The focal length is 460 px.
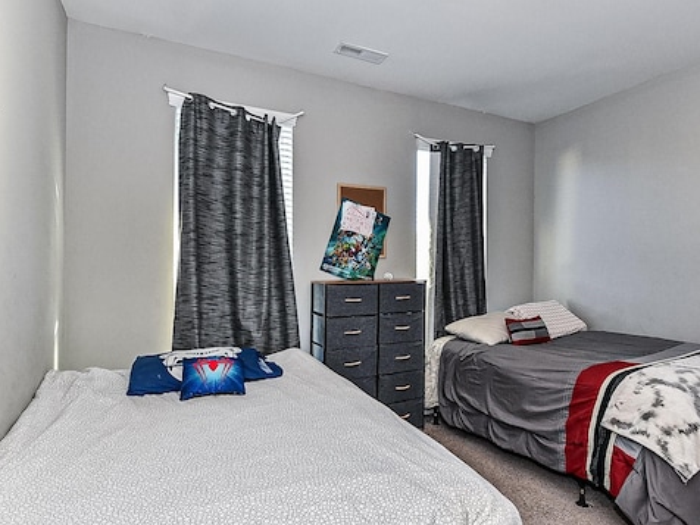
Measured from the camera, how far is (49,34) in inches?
93.4

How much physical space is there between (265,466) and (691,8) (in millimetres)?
3077

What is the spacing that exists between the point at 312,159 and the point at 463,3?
146cm

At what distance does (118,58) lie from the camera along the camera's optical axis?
297 centimetres

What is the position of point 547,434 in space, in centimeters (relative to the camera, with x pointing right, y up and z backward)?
(112, -97, -248)

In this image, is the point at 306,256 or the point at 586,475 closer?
the point at 586,475

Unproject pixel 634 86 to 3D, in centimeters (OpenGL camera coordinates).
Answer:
(222, 137, -346)

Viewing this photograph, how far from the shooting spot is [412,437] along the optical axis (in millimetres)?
1546

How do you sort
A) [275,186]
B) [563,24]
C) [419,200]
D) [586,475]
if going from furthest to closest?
[419,200] → [275,186] → [563,24] → [586,475]

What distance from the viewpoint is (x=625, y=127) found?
355 centimetres

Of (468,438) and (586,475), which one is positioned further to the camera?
(468,438)

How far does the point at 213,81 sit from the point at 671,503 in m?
3.42

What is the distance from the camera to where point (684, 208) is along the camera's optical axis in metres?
3.11

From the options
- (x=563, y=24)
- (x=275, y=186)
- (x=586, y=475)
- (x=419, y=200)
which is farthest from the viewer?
(x=419, y=200)

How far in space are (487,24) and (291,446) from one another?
251 cm

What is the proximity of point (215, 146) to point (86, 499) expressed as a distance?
92.2 inches

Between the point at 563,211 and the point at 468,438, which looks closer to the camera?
the point at 468,438

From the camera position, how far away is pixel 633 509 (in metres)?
1.90

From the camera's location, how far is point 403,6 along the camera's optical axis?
255cm

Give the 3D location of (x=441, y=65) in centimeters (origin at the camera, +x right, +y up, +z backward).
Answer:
(65, 137, -324)

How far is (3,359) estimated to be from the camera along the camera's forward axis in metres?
1.65

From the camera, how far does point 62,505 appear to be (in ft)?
3.80

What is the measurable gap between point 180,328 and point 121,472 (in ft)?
5.49
